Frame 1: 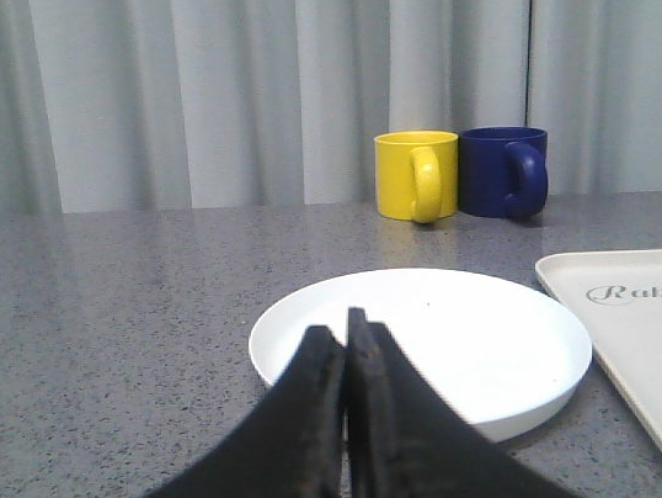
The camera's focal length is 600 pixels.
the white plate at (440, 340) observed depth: 0.371 m.
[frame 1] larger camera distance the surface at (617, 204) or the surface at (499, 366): The surface at (617, 204).
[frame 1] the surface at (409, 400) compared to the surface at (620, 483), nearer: The surface at (409, 400).
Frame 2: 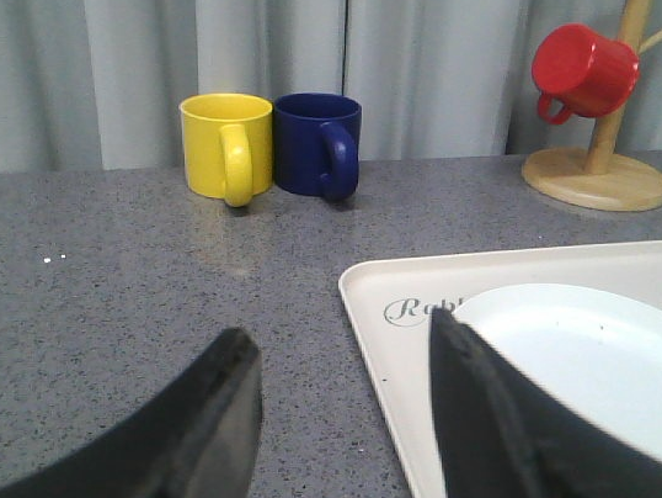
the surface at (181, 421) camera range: 0.082 m.
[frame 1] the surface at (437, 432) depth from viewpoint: 0.078 m.
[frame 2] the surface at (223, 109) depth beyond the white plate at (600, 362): 0.228 m.
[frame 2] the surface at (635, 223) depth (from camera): 0.568 m.
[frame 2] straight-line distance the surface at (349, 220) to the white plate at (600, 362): 0.252 m.
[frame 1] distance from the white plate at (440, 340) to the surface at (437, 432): 0.299 m.
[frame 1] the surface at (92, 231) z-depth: 0.667 m.
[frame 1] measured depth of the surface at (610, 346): 0.349 m.
